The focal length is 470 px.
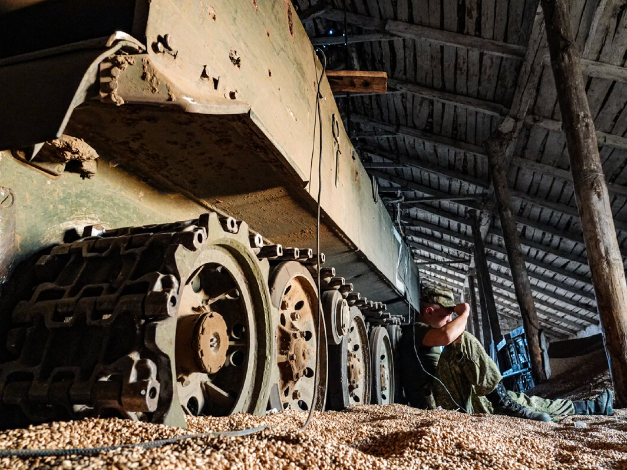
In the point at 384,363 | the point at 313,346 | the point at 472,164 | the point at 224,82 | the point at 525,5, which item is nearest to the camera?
the point at 224,82

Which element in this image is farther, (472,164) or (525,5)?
(472,164)

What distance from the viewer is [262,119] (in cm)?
235

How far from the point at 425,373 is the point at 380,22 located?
5.08 metres

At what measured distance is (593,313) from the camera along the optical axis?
14538 millimetres

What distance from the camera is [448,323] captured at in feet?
16.3

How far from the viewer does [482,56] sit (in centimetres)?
708

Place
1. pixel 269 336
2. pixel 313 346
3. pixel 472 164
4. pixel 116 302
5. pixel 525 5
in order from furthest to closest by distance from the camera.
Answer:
pixel 472 164 > pixel 525 5 > pixel 313 346 > pixel 269 336 > pixel 116 302

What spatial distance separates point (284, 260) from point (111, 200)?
1057 mm

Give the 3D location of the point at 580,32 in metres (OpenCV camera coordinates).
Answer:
(3.38, -2.57, 5.96)

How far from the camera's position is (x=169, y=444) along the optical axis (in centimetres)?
124

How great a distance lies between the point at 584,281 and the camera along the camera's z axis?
37.8 feet

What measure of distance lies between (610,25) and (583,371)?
701 centimetres

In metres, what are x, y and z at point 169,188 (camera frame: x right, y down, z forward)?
(-0.76, -0.24, 2.47)

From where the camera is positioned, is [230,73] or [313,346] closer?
[230,73]

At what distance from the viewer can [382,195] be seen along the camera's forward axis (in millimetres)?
12731

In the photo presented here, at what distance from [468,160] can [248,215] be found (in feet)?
26.0

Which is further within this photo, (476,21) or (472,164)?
(472,164)

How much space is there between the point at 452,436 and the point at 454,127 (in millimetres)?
7733

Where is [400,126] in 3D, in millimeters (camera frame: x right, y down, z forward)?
(1765, -2197, 9528)

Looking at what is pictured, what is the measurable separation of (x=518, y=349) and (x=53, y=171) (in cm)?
916

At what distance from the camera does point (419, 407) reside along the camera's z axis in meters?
5.25

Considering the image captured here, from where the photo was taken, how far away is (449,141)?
9.16m
